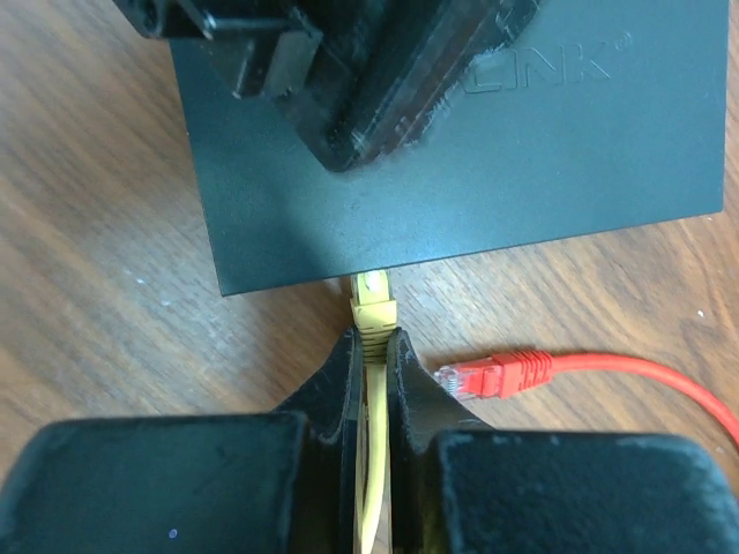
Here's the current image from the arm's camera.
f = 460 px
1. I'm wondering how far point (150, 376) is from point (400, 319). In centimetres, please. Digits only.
8.3
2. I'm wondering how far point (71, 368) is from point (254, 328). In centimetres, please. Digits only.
5.7
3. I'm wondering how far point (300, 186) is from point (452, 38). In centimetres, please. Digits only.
7.6
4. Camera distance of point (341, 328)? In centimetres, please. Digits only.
15.4
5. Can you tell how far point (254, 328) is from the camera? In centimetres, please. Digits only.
14.8
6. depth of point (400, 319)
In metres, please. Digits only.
0.158
